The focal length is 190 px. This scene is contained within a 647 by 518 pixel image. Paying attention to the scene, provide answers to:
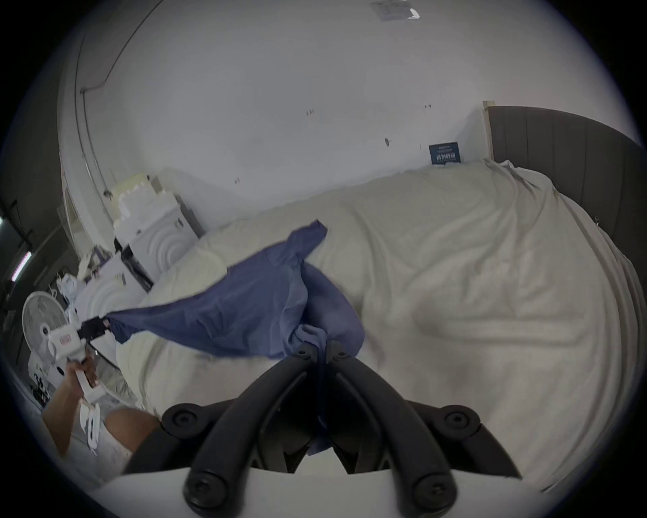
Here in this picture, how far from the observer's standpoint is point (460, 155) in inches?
30.93

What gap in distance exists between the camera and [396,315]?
0.943 feet

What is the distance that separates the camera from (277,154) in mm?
1018

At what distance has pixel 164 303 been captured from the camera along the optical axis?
64.2cm

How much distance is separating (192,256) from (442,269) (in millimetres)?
1204

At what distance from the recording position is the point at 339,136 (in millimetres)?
896

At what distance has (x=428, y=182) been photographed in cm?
64.9

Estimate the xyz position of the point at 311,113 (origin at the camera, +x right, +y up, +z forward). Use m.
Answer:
(-0.065, 0.784, 0.839)

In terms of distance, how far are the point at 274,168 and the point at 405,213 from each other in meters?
0.888

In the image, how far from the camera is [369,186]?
832 millimetres

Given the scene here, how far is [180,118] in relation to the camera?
0.895 metres

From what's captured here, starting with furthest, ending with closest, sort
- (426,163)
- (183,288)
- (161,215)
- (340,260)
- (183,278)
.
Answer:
(161,215), (426,163), (183,278), (183,288), (340,260)

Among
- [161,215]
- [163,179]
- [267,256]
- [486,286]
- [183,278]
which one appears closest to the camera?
[486,286]

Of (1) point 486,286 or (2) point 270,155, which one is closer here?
(1) point 486,286

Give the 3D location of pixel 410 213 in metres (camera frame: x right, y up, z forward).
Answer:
(0.252, 0.133, 0.509)

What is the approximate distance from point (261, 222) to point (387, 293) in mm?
805

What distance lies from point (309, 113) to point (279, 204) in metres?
0.612

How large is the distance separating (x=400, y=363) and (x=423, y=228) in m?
0.333

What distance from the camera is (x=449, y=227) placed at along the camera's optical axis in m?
0.393

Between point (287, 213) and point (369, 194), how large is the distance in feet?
1.311

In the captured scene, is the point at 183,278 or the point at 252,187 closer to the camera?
the point at 183,278

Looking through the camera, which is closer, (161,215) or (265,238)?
(265,238)

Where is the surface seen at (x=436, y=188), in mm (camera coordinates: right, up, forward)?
(402, 252, 579)
